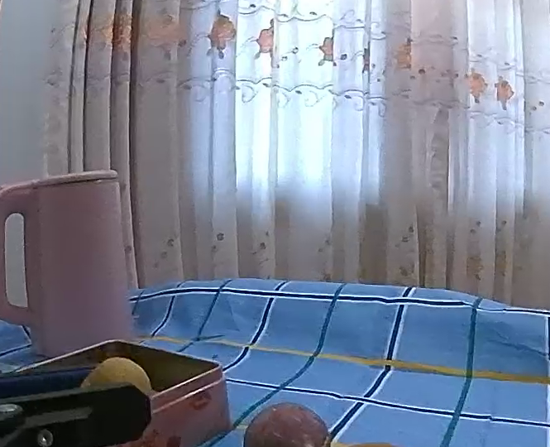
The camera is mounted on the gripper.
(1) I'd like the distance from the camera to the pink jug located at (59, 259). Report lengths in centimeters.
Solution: 57.1 centimeters
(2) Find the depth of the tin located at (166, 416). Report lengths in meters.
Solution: 0.312 meters
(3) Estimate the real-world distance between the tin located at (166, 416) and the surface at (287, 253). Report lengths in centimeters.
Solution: 118.2 centimeters
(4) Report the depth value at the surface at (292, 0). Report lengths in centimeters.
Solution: 146.5 centimeters
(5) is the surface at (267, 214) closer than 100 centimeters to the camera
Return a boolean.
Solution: false
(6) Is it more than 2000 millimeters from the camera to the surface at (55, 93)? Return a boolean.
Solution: false
